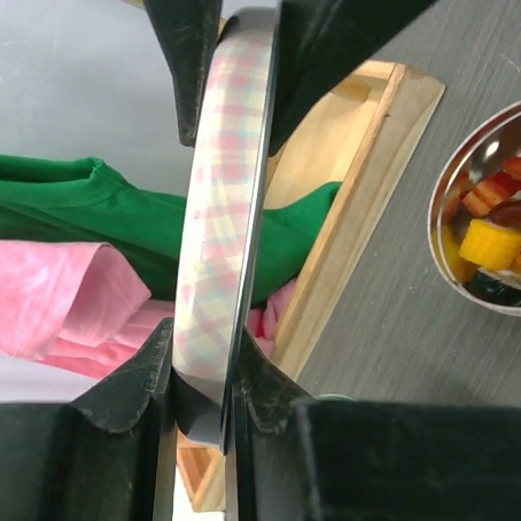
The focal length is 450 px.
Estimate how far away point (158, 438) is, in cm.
7.2
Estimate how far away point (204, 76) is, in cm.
10.7
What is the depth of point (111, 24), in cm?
54.4
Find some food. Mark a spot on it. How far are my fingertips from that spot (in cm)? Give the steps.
Where the fingertips would meet: pixel (199, 328), depth: about 14.9 cm
Food: pixel (489, 246), depth: about 31.1 cm
Ahead = object depth - fingertip depth = 31.1 - 14.9 = 16.2 cm
Right of the fingertips: about 20.0 cm
Down from the fingertips: about -3.9 cm
Total distance = sqrt(ahead^2 + right^2 + down^2) = sqrt(16.2^2 + 20.0^2 + (-3.9)^2) = 26.0 cm
